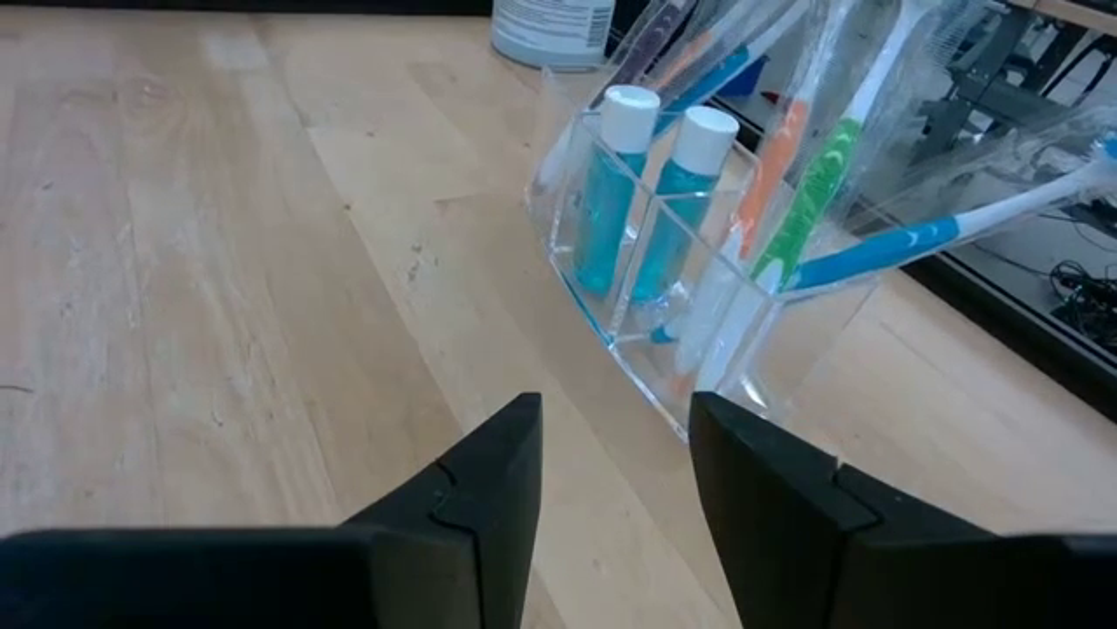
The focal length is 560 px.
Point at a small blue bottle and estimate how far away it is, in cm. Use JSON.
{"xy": [630, 107], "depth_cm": 21.8}
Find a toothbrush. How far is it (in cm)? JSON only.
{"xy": [894, 247], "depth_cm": 18.2}
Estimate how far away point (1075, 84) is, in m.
2.380
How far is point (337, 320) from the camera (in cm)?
23.7
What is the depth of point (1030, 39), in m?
2.156
